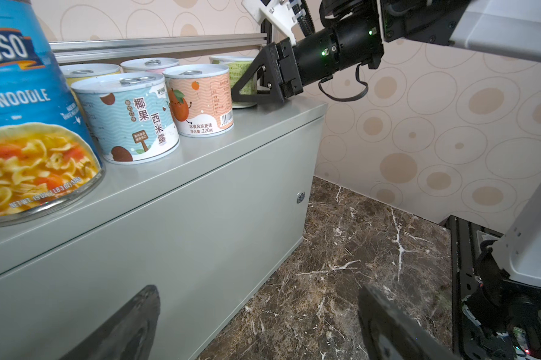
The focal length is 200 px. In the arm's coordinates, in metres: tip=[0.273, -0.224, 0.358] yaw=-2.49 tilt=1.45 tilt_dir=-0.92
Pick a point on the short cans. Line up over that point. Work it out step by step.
Short cans: pixel (129, 119)
Where the gripper would land: below the image
Gap right in the image ≈ -0.107 m
Gap up in the image ≈ 0.120 m
Image right, in the arm's axes = (cos(yaw), sin(yaw)) = (cos(-2.49), sin(-2.49)) = (-0.795, -0.606)
Image up, in the arm's axes = (-sin(yaw), cos(yaw)) = (0.606, -0.795)
Move = gap right × image right + gap up × image up = -0.107 × (-0.795, -0.606) + 0.120 × (0.606, -0.795) = (0.158, -0.031) m
Target = tip + move = (0.273, -0.224) + (0.158, -0.031) = (0.431, -0.255) m
Length of the move = √(0.158² + (-0.031)²) = 0.161 m
Already lined up (within 0.02 m)? 0.161 ≥ 0.02, so no
